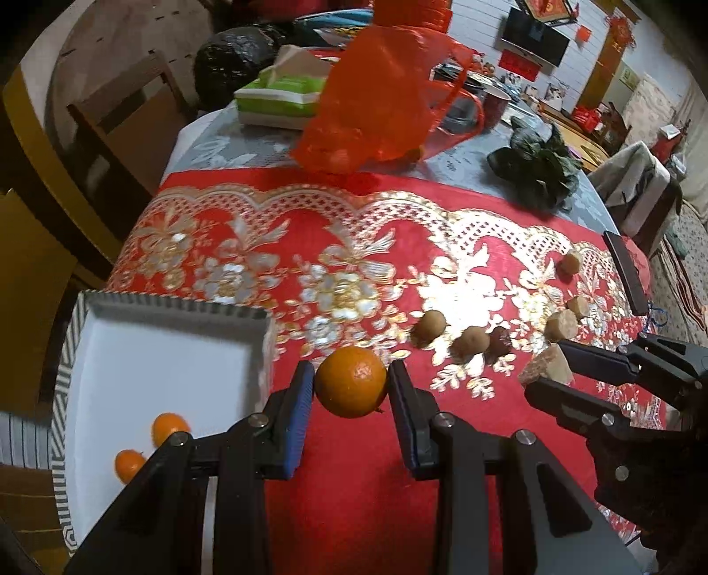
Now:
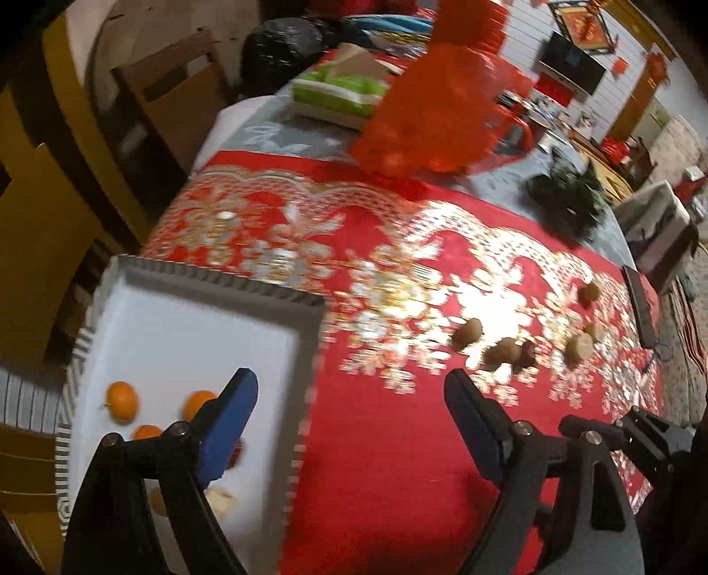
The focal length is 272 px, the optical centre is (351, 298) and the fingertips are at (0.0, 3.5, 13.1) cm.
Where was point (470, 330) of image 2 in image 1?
[432, 323]
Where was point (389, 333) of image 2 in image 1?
[342, 337]
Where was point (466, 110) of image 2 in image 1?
[405, 90]
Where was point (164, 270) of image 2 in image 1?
[123, 301]
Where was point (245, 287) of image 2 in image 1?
[194, 308]
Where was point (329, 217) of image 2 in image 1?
[275, 225]
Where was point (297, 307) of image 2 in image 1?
[244, 321]
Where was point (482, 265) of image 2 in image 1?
[442, 251]
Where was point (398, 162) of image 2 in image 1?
[343, 157]
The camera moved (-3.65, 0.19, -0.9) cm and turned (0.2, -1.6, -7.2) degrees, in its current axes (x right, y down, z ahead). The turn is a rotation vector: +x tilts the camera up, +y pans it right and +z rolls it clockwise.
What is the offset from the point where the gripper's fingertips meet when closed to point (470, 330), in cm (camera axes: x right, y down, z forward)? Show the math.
Same point in image 1: (432, 323)
Lens distortion: too large to triangulate
Depth by eye ≈ 21.2 cm
Right of the camera ≈ 10.0 cm
Down from the camera ≈ 2.8 cm
Offset = (right, down, depth) − fingertips = (10.0, 2.8, 21.2) − (0.0, 3.5, 13.1) = (10.0, -0.7, 8.1) cm
Between the fingers? no
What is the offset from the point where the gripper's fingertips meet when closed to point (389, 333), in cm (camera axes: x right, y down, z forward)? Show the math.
Same point in image 1: (342, 337)
Lens distortion: small
Without the rotation = (342, 337) rotated by (-0.2, 1.6, 7.2) degrees = (345, 337)
Parallax in x = 345 − 389 = -44 px
Pixels from centre = 345 − 351 = -6 px
Depth = (focal length × move right − pixels from centre × move ahead) ÷ parallax = (272 × (-3.65) − (-6) × (-0.9)) ÷ (-44) = (-992.8 − 5.4) ÷ (-44) = -998.2 ÷ (-44) = 22.7 cm
Right of the camera = (x − centre x) × depth ÷ focal length = (389 − 351) × 22.7 ÷ 272 = 3.2 cm
Down from the camera = (y − centre y) × depth ÷ focal length = (333 − 298) × 22.7 ÷ 272 = 2.9 cm
Offset = (right, down, depth) − fingertips = (3.2, 2.9, 22.7) − (0.0, 3.5, 13.1) = (3.2, -0.6, 9.6) cm
Between the fingers? no
